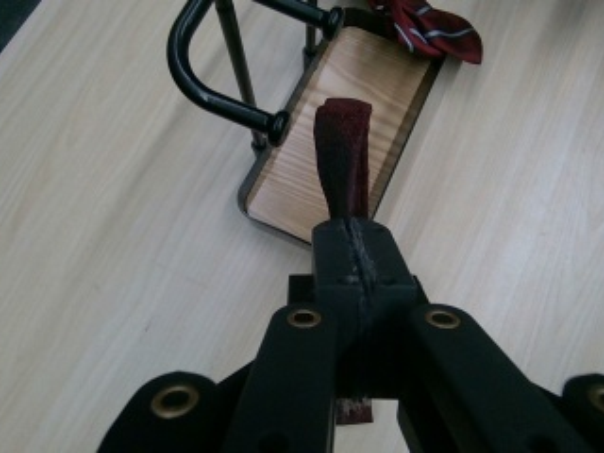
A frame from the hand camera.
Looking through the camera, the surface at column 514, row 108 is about 341 mm away.
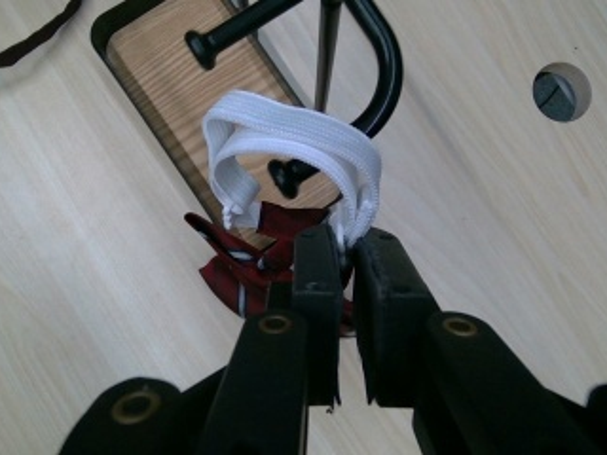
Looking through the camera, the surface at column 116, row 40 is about 304 mm away.
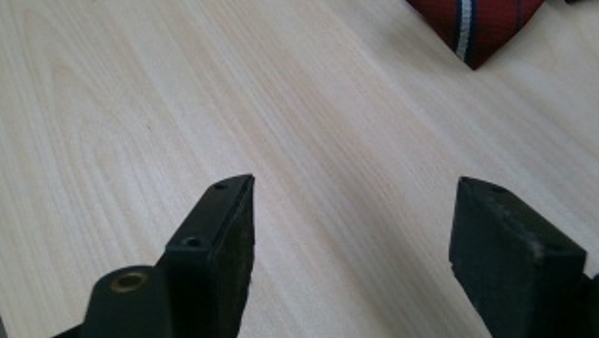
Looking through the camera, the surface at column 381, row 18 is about 173 mm away.
